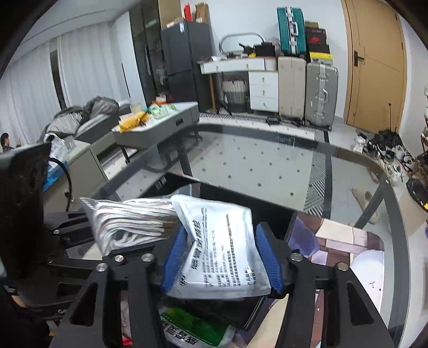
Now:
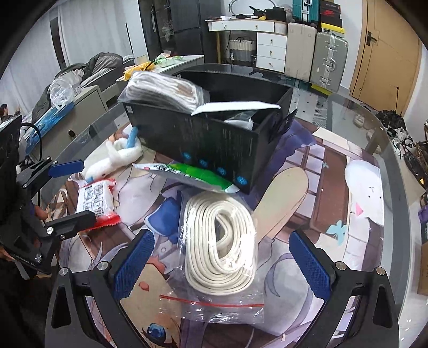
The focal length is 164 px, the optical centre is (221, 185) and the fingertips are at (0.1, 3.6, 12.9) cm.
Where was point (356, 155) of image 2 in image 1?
[361, 247]
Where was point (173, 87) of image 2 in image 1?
[157, 229]
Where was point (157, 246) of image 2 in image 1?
out of view
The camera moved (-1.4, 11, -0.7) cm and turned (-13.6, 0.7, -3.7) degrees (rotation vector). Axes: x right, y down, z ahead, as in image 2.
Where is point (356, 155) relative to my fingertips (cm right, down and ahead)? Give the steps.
Same point in image 1: (361, 247)
Lens distortion: too large to triangulate
Depth: about 19.1 cm
Right of the camera: about 21.4 cm
Down from the camera: about -4.7 cm
From the fingertips = (right, down, depth) - fingertips = (21.4, -4.7, 19.1) - (0.1, 3.6, 12.9) = (21.3, -8.3, 6.2) cm
Would closing now pinch that exact spot? no
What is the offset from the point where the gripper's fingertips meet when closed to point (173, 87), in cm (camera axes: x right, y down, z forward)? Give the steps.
Same point in image 1: (157, 229)
Lens distortion: too large to triangulate
Depth: about 16.5 cm
Right of the camera: about -5.8 cm
Down from the camera: about -11.7 cm
From the fingertips = (right, down, depth) - fingertips = (-5.8, -11.7, 16.5) - (0.1, 3.6, 12.9) = (-5.9, -15.3, 3.6) cm
Would closing now pinch that exact spot? no
